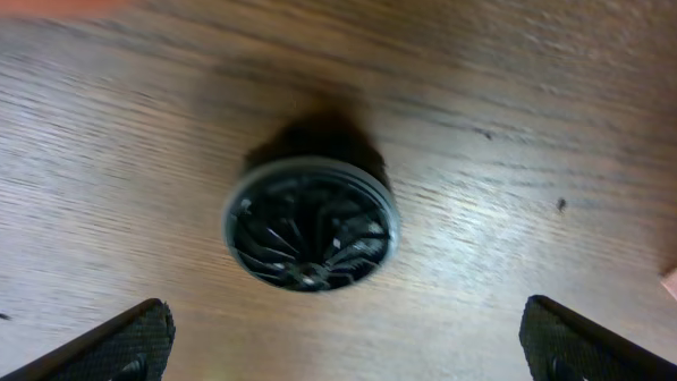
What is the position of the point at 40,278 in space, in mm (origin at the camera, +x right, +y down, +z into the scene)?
(-122, 36, 153)

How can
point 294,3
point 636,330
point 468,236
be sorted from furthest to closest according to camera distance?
point 636,330
point 468,236
point 294,3

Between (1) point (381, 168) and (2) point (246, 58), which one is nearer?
(2) point (246, 58)

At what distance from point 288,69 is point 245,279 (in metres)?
0.090

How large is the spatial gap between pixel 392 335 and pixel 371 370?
0.033m

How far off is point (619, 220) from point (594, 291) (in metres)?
0.042

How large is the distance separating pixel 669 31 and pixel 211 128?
133 mm

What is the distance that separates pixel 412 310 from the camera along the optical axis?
6.55 inches

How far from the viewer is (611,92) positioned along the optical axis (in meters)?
0.108

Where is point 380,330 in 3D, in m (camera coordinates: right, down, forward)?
(0.020, 0.067, 0.176)

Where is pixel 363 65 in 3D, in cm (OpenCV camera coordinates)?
(0.7, -3.5, 10.3)

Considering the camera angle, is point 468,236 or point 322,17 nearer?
point 322,17

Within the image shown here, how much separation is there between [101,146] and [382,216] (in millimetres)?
91

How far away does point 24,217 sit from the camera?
0.134 metres

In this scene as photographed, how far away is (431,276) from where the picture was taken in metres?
0.153

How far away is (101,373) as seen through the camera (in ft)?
0.233

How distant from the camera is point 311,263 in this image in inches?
4.28

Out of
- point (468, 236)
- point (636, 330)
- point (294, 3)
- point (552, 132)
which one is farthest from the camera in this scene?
point (636, 330)

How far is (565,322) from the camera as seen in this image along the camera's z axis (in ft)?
0.250

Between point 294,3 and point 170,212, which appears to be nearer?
point 294,3

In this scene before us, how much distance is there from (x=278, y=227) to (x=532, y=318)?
0.228 ft

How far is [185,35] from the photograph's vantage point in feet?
0.322

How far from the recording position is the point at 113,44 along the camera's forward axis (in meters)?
0.099
